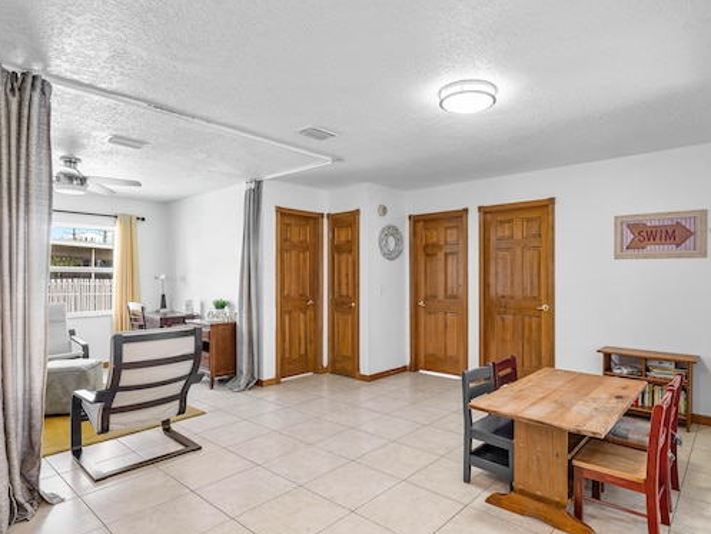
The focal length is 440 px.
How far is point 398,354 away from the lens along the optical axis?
5.96m

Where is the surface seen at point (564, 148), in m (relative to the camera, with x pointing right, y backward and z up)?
(1.96, -3.94, 1.11)

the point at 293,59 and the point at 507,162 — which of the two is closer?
the point at 293,59

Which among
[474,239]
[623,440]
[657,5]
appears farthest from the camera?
[474,239]

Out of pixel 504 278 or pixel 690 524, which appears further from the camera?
pixel 504 278

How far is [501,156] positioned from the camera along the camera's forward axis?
428cm

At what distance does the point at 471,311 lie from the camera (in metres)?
5.36

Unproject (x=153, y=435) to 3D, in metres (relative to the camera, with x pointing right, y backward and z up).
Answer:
(-1.70, -3.82, -1.44)

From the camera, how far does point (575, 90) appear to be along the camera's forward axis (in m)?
2.74

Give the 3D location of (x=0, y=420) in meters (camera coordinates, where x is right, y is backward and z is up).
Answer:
(-1.86, -2.45, -0.81)

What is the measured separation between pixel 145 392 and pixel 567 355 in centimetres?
398

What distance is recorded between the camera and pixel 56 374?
167 inches

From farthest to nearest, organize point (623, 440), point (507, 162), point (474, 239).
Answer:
point (474, 239) → point (507, 162) → point (623, 440)

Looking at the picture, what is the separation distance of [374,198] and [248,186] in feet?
5.15

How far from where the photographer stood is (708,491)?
248 centimetres

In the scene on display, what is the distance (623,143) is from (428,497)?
3418 mm

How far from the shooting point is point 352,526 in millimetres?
2318

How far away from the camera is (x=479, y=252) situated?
207 inches

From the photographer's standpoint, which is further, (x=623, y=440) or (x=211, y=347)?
(x=211, y=347)

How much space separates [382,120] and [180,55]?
146 cm

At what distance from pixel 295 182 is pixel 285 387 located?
2563 mm

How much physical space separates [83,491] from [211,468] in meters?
0.74

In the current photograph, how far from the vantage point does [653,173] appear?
157 inches
